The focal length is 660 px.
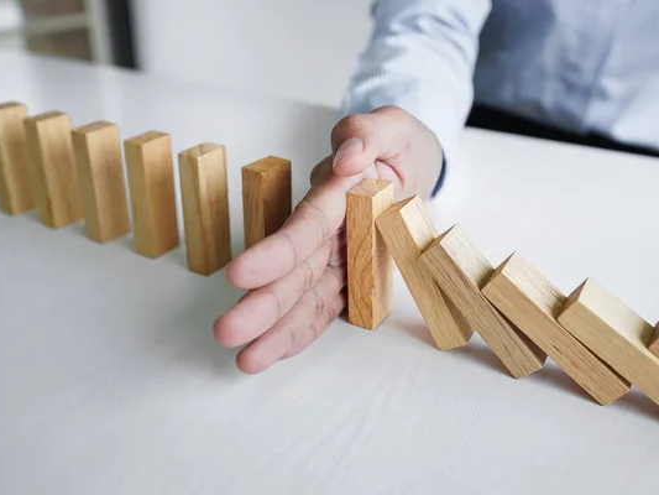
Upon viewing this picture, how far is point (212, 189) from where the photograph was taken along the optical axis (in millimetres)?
548

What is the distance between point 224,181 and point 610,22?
68cm

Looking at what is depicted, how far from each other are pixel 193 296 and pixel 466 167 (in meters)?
0.40

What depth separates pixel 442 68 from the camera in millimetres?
844

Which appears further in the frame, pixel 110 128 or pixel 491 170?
pixel 491 170

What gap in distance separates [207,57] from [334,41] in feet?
2.26

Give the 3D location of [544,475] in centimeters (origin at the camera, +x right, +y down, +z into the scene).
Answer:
(12, 12, 35)

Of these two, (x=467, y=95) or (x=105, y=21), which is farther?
(x=105, y=21)

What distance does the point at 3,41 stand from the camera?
98.9 inches

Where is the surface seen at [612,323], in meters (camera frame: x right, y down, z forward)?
(0.17, 0.05, 0.39)

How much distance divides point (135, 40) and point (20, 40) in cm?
57

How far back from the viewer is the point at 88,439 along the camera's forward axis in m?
0.37

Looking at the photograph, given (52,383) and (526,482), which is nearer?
(526,482)

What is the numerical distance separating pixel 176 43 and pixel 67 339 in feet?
9.23

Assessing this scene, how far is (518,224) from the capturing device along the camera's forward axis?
650mm

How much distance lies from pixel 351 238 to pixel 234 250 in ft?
0.55

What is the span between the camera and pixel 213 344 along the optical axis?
1.52ft

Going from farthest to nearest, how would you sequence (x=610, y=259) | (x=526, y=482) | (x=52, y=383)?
(x=610, y=259)
(x=52, y=383)
(x=526, y=482)

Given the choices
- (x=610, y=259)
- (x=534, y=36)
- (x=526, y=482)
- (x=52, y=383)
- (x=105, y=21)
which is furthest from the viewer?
(x=105, y=21)

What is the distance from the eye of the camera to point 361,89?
2.61 ft

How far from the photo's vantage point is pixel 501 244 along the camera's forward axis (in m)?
0.61

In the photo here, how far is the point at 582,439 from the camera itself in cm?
38

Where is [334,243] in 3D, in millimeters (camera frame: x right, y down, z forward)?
(4, -3, 482)
